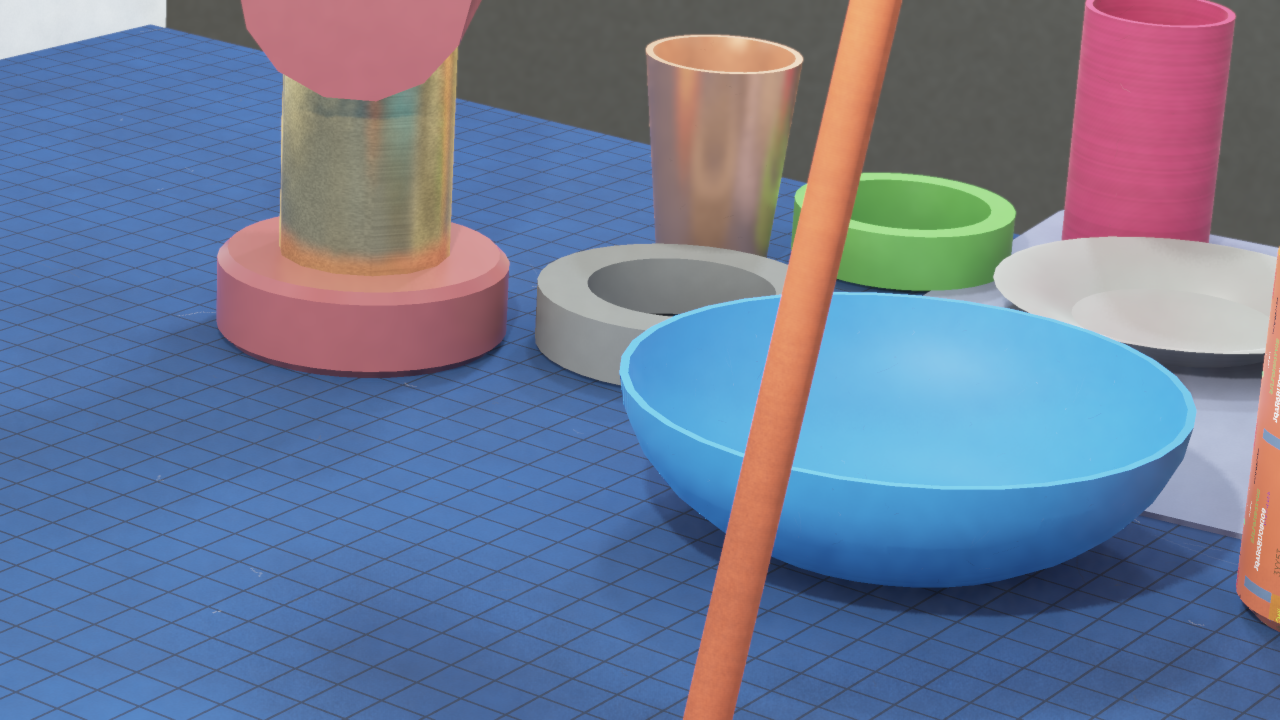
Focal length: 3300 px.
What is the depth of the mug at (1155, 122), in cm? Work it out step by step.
Actual size: about 6.5 cm
Endpoints: (1074, 114), (1221, 129)
Apparent size = sqrt((1221 - 1074)^2 + (129 - 114)^2) = 148 px
Distance = focal length * actual size / apparent size = 3300 * 6.5 / 148 = 144.9 cm
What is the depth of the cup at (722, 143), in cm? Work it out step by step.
Actual size: about 5.8 cm
Endpoints: (650, 134), (785, 151)
Apparent size = sqrt((785 - 650)^2 + (151 - 134)^2) = 136 px
Distance = focal length * actual size / apparent size = 3300 * 5.8 / 136 = 140.7 cm
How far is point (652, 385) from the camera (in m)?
1.168
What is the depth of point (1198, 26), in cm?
143.1
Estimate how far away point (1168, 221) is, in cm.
145.8
